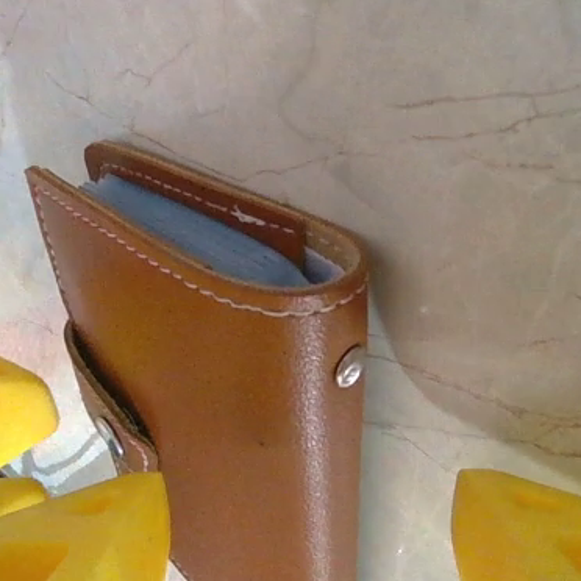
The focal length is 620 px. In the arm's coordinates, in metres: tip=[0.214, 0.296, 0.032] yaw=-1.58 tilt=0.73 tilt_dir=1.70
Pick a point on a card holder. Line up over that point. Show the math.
Card holder: pixel (217, 339)
Going straight down, the gripper lands at: (328, 483)
Offset right in the picture ≈ -0.016 m
Offset up in the picture ≈ 0.023 m
Picture right, in the arm's axes = (cos(yaw), sin(yaw)) = (cos(-1.58), sin(-1.58)) = (-0.009, -1.000)
Picture up, in the arm's axes = (-sin(yaw), cos(yaw)) = (1.000, -0.009)
Move = offset right × picture right + offset up × picture up = -0.016 × (-0.009, -1.000) + 0.023 × (1.000, -0.009) = (0.023, 0.016) m
New position = tip + move = (0.214, 0.296) + (0.023, 0.016) = (0.237, 0.312) m
Length of the move = √(0.023² + 0.016²) = 0.028 m
Lined up before the move (within 0.02 m)? 0.028 ≥ 0.02, so no
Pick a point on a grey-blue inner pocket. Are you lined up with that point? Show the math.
Grey-blue inner pocket: pixel (203, 238)
Going straight down, the gripper lands at: (328, 483)
Offset right in the picture ≈ -0.031 m
Offset up in the picture ≈ 0.030 m
Picture right, in the arm's axes = (cos(yaw), sin(yaw)) = (cos(-1.58), sin(-1.58)) = (-0.009, -1.000)
Picture up, in the arm's axes = (-sin(yaw), cos(yaw)) = (1.000, -0.009)
Move = offset right × picture right + offset up × picture up = -0.031 × (-0.009, -1.000) + 0.030 × (1.000, -0.009) = (0.030, 0.031) m
New position = tip + move = (0.214, 0.296) + (0.030, 0.031) = (0.244, 0.327) m
Length of the move = √(0.030² + 0.031²) = 0.043 m
Lined up (within 0.02 m)? 0.043 ≥ 0.02, so no
